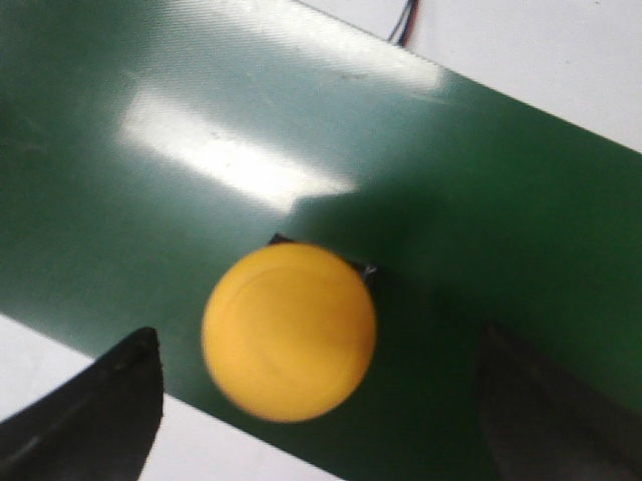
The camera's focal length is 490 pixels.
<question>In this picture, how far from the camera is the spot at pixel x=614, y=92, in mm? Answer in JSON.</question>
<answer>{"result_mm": 231}</answer>
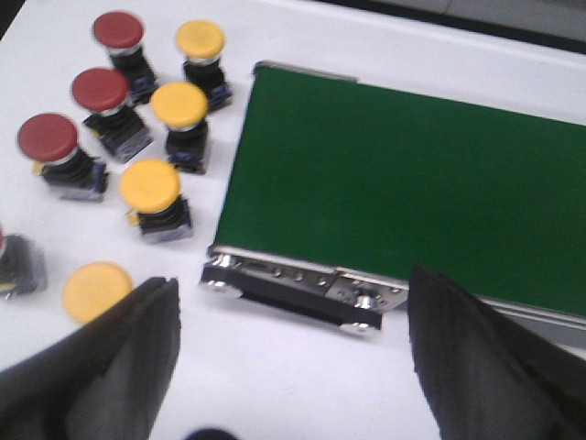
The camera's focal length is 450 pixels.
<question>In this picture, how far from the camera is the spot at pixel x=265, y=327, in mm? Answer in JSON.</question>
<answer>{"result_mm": 325}</answer>
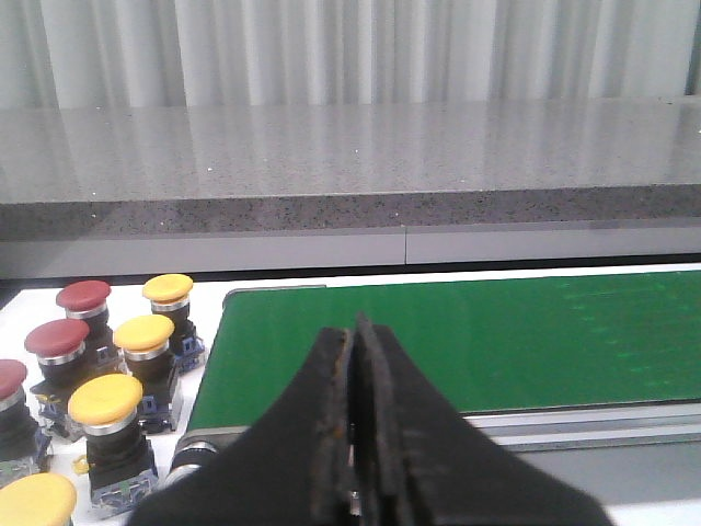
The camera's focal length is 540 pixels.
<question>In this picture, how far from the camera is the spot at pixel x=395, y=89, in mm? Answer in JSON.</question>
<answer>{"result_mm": 1067}</answer>
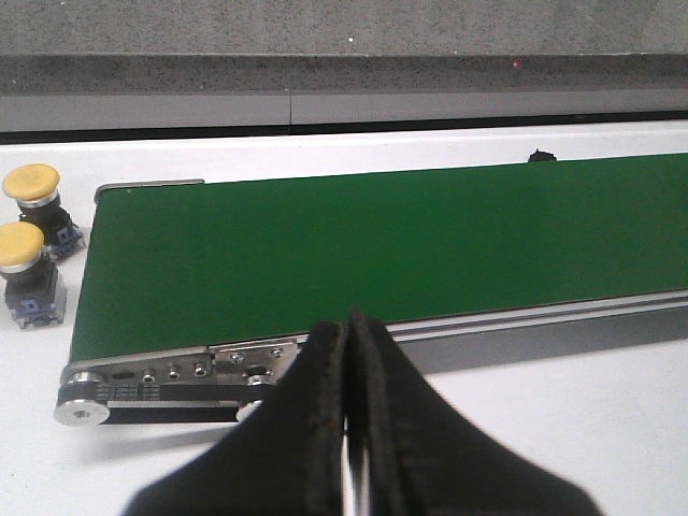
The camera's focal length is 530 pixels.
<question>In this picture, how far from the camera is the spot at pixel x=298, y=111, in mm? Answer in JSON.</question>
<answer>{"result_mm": 570}</answer>
